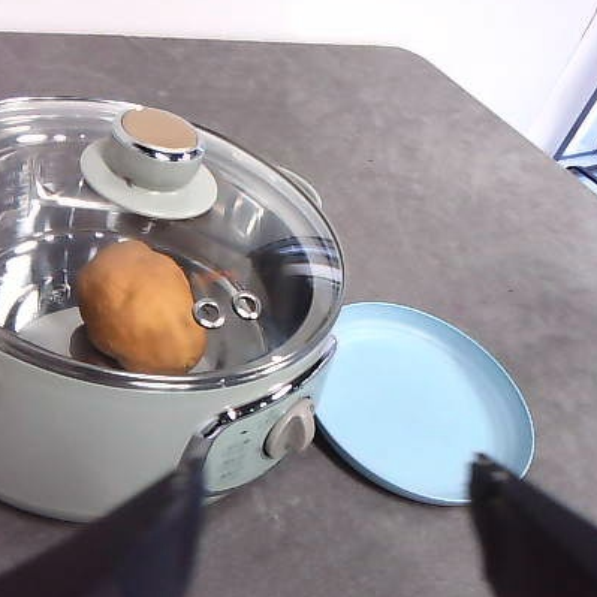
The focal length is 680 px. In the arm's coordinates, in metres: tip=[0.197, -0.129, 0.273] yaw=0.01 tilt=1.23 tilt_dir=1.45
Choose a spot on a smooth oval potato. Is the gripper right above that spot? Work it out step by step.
Smooth oval potato: at (141, 307)
Spot straight below the gripper: below the picture
Error right in the picture ≈ -0.062 m
Error up in the picture ≈ 0.219 m
Picture right, in the arm's axes = (cos(yaw), sin(yaw)) = (cos(0.01), sin(0.01)) = (1.000, 0.010)
Picture up, in the arm's axes = (-sin(yaw), cos(yaw)) = (-0.010, 1.000)
Move = error right × picture right + error up × picture up = -0.062 × (1.000, 0.010) + 0.219 × (-0.010, 1.000) = (-0.064, 0.218) m
Target = tip + move = (0.197, -0.129) + (-0.064, 0.218) = (0.133, 0.089) m
Distance to move = √((-0.064)² + 0.218²) = 0.227 m
Lined up (within 0.02 m)? 0.227 ≥ 0.02, so no
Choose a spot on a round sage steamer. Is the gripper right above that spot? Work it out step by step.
Round sage steamer: at (45, 431)
Spot straight below the gripper: below the picture
Error right in the picture ≈ -0.085 m
Error up in the picture ≈ 0.128 m
Picture right, in the arm's axes = (cos(yaw), sin(yaw)) = (cos(0.01), sin(0.01)) = (1.000, 0.010)
Picture up, in the arm's axes = (-sin(yaw), cos(yaw)) = (-0.010, 1.000)
Move = error right × picture right + error up × picture up = -0.085 × (1.000, 0.010) + 0.128 × (-0.010, 1.000) = (-0.086, 0.127) m
Target = tip + move = (0.197, -0.129) + (-0.086, 0.127) = (0.111, -0.002) m
Distance to move = √((-0.086)² + 0.127²) = 0.153 m
Lined up (within 0.02 m)? 0.153 ≥ 0.02, so no
